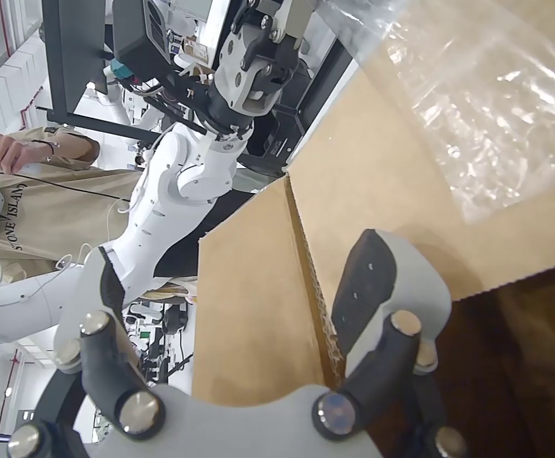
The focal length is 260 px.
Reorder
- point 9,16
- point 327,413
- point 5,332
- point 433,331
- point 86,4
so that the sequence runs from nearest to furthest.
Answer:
point 327,413
point 433,331
point 5,332
point 86,4
point 9,16

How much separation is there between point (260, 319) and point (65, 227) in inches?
27.81

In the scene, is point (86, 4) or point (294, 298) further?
point (86, 4)

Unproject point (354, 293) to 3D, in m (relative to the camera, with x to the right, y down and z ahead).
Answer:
(0.026, 0.023, 0.095)

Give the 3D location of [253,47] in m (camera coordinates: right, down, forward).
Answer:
(-0.019, -0.143, 0.198)

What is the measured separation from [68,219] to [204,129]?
591mm

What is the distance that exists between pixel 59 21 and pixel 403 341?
576mm

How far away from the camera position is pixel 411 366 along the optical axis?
0.071 m

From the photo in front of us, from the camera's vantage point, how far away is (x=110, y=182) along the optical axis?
0.699m

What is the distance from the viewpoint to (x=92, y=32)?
19.31 inches

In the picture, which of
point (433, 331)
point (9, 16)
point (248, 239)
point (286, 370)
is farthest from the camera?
point (9, 16)

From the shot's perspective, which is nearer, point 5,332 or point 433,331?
point 433,331

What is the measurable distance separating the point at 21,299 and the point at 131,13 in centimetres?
40.5

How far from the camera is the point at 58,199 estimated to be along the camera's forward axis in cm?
63.5

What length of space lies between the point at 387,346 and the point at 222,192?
1.075ft

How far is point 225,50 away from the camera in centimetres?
24.0

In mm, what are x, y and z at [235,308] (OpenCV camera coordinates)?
(-31, 58, 192)

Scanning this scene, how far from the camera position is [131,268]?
430 millimetres

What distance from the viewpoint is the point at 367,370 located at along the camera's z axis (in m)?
0.068

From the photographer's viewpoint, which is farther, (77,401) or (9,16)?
(9,16)

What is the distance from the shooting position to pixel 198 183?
328 mm

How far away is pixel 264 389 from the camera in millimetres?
155

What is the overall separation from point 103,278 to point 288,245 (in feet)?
0.366
